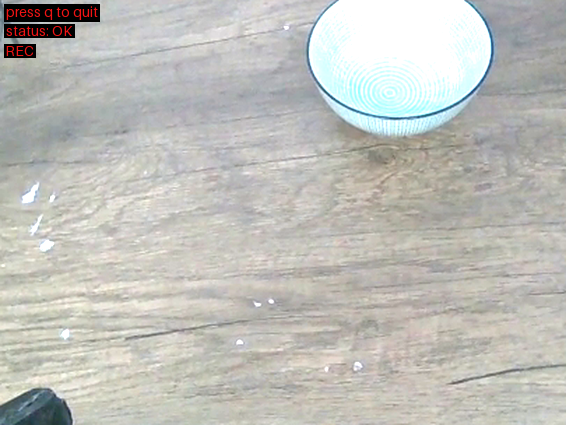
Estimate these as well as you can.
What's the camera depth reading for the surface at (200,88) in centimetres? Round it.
42 cm
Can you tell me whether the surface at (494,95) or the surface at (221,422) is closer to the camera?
the surface at (221,422)
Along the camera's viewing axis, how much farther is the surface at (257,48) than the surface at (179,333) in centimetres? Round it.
10 cm
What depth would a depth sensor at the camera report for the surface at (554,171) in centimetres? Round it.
34 cm
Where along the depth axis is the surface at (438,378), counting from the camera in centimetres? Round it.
29 cm
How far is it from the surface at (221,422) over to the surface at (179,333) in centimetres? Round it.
6 cm
